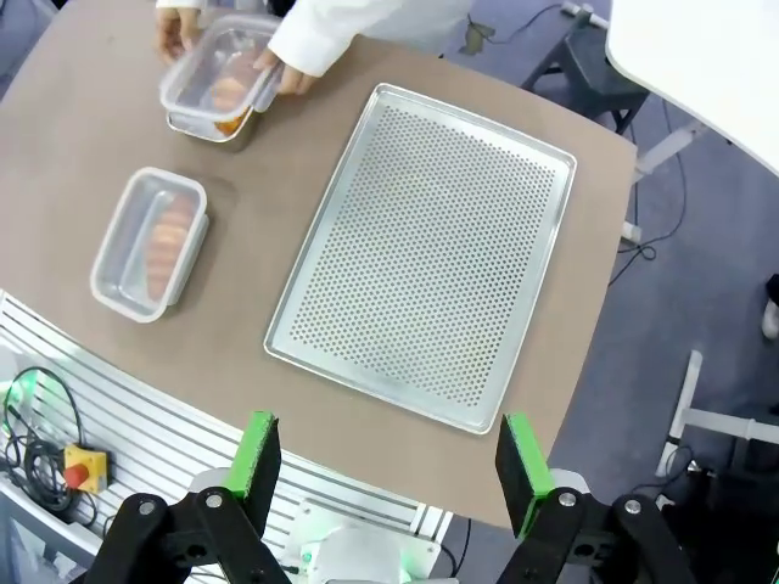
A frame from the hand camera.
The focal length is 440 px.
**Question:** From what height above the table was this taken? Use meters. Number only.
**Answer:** 0.556

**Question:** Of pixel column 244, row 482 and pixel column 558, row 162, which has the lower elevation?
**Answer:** pixel column 558, row 162

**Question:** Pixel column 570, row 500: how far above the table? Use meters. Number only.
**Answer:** 0.458

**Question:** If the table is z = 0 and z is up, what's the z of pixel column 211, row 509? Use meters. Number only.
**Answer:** 0.466

